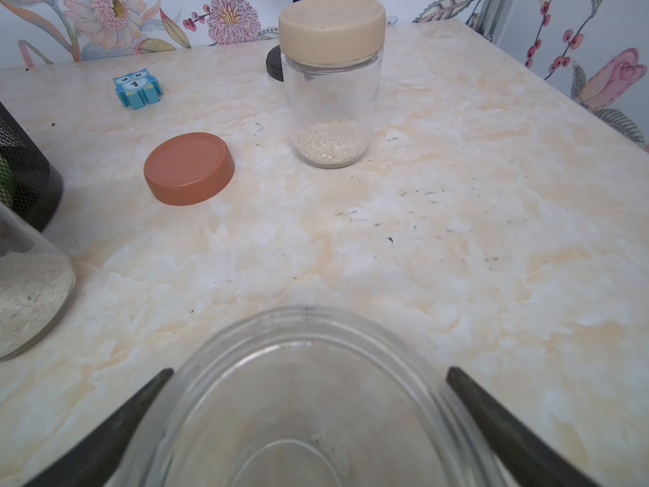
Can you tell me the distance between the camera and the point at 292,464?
136 millimetres

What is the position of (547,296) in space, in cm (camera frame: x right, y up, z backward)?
(15.1, -3.4, -19.6)

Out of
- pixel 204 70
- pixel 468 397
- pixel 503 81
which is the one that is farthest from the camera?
pixel 204 70

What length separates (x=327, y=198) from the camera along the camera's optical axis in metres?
0.252

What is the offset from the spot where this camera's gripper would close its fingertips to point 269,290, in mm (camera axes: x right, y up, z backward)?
(-36, 15, -102)

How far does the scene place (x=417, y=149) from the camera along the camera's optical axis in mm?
291

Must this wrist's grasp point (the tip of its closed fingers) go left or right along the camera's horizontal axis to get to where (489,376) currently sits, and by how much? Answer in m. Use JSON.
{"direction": "right", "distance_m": 0.101}

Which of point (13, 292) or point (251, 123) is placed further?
point (251, 123)

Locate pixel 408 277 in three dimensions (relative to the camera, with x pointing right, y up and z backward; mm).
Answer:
(61, -23, -205)

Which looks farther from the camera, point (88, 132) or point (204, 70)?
point (204, 70)

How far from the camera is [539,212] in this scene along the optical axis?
9.47 inches

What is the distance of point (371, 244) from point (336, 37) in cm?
14.1

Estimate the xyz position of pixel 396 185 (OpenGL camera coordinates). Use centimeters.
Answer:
(6.7, 5.2, -26.0)

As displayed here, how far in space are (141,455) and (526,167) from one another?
1.119 feet

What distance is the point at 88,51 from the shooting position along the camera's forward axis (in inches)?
17.35

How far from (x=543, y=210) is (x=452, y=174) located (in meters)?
0.077

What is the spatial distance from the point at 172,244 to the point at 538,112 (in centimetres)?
42.0

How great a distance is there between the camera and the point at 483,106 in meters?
0.339

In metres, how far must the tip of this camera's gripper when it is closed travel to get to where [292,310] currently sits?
0.095

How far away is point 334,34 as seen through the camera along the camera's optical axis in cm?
18.4

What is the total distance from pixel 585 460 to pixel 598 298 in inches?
3.89

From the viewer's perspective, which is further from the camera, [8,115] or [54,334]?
[8,115]

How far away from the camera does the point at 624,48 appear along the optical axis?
0.357 m

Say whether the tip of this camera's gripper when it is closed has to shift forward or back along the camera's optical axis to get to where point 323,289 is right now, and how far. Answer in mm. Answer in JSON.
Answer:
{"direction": "forward", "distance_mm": 103}

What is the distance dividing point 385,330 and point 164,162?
0.800ft

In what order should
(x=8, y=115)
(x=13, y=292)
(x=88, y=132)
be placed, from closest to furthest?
(x=13, y=292)
(x=8, y=115)
(x=88, y=132)

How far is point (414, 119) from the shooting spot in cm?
32.4
